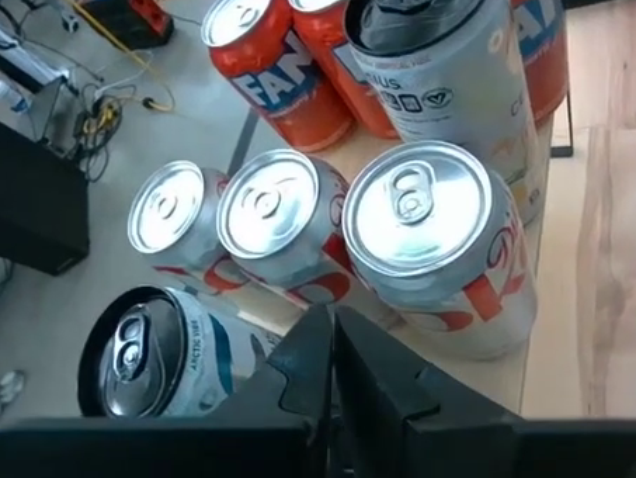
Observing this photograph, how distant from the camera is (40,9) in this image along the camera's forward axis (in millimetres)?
3682

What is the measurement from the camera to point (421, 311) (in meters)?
0.172

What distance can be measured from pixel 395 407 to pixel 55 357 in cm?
229.0

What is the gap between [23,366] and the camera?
2038 millimetres

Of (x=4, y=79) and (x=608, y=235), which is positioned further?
(x=4, y=79)

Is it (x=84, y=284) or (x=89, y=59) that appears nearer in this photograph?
(x=84, y=284)

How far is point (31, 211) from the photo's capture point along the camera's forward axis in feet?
6.420

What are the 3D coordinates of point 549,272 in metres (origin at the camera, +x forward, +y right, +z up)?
(0.389, 0.193, -0.028)

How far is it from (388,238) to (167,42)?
2792mm

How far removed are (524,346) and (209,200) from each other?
180 millimetres

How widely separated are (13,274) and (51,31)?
83.59 inches

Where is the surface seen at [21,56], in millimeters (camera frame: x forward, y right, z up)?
(2724, -1856, 1141)

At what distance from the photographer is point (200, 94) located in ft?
7.265

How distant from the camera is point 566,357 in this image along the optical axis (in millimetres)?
359

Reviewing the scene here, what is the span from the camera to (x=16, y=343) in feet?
6.996

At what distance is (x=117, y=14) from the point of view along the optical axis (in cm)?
238.8

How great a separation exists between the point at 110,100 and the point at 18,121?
0.818 metres

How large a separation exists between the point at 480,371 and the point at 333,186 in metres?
0.132

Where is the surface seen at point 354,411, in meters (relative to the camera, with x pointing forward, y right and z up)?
(0.083, 0.007, -0.032)

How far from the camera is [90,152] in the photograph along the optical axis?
252.1cm

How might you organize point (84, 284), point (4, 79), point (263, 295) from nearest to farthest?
point (263, 295) → point (84, 284) → point (4, 79)

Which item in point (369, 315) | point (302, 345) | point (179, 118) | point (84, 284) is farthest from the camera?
point (179, 118)

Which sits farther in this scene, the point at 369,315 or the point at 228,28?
the point at 228,28
